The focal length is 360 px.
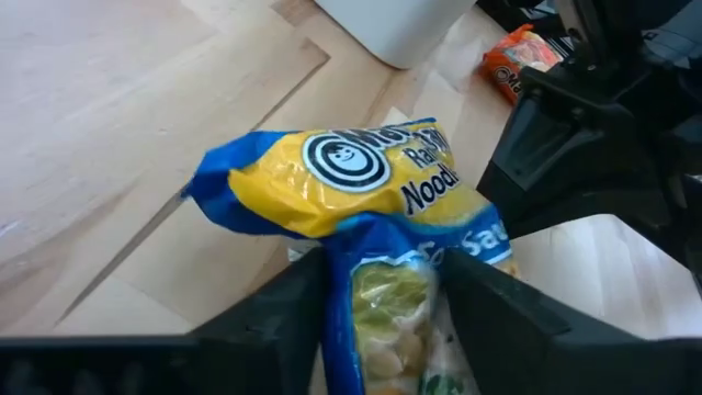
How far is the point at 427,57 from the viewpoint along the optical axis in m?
0.260

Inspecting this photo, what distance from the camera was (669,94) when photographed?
0.381ft

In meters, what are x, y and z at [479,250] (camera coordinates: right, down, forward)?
(0.038, 0.015, 0.107)

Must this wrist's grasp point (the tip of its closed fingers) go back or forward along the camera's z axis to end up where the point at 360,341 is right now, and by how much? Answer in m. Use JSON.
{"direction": "back", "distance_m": 0.023}

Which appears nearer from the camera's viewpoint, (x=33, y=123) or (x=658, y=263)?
(x=33, y=123)

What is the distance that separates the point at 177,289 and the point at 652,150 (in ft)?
0.548

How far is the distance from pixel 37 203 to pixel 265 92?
92mm

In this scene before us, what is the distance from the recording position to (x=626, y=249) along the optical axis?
0.899 ft

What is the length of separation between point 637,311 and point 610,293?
2.8 centimetres

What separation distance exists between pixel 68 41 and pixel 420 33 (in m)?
0.164

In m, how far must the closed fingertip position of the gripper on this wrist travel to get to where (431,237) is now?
0.018

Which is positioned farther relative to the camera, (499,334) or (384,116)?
(384,116)

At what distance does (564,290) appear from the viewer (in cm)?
20.1

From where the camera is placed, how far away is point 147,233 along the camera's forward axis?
103 mm

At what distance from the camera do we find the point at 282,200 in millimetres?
83

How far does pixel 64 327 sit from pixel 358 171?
3.16 inches

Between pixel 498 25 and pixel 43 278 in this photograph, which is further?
pixel 498 25

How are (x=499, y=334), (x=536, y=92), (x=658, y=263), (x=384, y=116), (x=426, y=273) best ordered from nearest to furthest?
1. (x=499, y=334)
2. (x=426, y=273)
3. (x=536, y=92)
4. (x=384, y=116)
5. (x=658, y=263)

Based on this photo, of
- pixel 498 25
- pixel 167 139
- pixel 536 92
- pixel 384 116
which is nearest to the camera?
pixel 167 139

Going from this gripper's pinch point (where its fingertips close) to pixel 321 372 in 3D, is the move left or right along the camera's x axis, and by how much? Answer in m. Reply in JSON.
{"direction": "left", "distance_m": 0.020}

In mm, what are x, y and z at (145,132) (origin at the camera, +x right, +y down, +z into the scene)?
(-70, -23, 119)

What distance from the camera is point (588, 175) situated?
0.138 metres

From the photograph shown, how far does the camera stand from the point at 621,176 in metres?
0.137

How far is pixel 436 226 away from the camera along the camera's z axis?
10.1 cm

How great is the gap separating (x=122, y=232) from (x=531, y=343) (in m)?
0.106

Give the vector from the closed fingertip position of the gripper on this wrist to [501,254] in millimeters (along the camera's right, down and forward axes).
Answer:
(36, -3, 0)

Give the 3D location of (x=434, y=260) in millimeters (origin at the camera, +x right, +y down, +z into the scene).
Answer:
(22, 17, 99)
